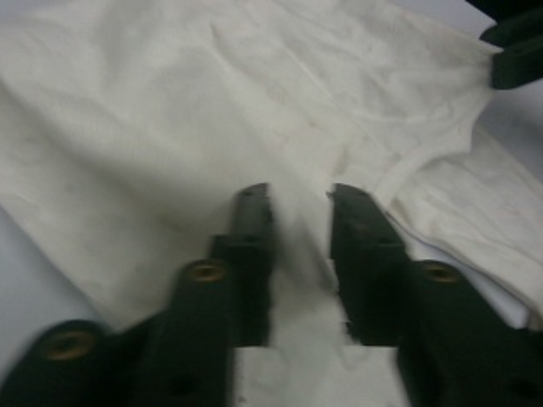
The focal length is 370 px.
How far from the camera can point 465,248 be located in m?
0.193

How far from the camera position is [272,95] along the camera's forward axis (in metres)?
0.194

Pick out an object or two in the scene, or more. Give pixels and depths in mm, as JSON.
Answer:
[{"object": "cloth", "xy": [162, 109], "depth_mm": 165}]

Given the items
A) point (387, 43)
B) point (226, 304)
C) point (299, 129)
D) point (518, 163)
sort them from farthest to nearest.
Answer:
point (518, 163), point (387, 43), point (299, 129), point (226, 304)

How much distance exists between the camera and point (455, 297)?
6.6 centimetres

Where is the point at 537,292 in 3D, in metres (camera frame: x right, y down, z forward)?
(0.138, 0.046, 0.192)

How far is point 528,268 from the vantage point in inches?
7.75

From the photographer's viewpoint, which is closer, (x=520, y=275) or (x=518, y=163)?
(x=520, y=275)

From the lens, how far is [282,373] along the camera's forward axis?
121 mm

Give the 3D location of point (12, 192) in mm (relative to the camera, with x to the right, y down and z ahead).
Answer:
(-90, -4, 125)

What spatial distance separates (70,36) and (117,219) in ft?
0.312

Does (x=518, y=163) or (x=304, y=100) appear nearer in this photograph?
(x=304, y=100)

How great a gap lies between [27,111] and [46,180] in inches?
1.24

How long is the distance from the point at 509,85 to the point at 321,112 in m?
0.105

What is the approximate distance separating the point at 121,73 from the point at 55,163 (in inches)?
2.14

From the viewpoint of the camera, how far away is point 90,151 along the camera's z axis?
138 mm

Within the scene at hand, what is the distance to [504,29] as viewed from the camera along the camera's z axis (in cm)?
21.9

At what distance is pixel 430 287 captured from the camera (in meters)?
0.068
